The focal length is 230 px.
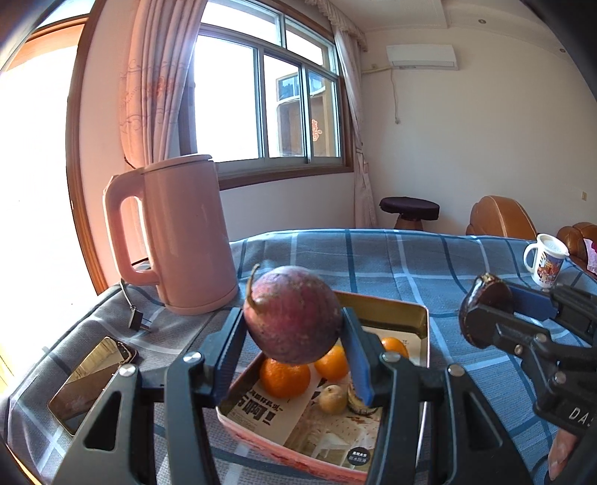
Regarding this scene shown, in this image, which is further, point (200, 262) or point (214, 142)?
point (214, 142)

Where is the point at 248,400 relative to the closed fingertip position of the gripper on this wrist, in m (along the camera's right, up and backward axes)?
(-0.039, -0.097, -0.044)

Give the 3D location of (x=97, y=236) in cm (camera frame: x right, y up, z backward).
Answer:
(-79.9, 7.6, -68.1)

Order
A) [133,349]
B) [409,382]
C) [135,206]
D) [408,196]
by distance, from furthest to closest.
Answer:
[408,196] > [135,206] > [133,349] > [409,382]

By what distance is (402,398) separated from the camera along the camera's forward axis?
0.054 metres

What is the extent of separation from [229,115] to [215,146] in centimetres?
22.8

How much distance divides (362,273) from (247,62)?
5.113 ft

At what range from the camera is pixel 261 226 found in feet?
4.643

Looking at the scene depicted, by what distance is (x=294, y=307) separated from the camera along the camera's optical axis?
9.4cm

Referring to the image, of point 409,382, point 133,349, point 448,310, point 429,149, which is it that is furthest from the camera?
point 429,149

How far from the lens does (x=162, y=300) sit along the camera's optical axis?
12.46 inches

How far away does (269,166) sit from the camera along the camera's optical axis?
1.447m

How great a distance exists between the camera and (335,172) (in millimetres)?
2016

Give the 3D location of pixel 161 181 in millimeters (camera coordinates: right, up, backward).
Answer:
(-169, 95, -249)

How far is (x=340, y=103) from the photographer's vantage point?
1.931 meters

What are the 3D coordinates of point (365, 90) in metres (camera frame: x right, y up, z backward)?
(0.862, 1.920, -2.036)

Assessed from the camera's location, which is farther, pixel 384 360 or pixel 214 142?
pixel 214 142

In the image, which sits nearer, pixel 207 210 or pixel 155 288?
pixel 207 210

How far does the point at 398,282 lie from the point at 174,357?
351mm

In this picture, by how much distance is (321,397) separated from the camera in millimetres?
168

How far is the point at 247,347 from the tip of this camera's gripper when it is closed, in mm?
156

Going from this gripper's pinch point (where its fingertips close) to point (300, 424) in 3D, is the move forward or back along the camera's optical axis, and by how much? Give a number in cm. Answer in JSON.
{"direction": "forward", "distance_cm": 2.8}

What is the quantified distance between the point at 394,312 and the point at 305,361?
0.197 m

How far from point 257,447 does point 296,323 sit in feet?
0.400

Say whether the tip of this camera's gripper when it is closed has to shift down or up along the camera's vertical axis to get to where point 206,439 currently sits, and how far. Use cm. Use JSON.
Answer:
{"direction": "down", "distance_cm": 1.8}

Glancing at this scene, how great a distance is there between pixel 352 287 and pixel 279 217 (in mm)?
1227

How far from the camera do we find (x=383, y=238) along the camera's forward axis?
0.421m
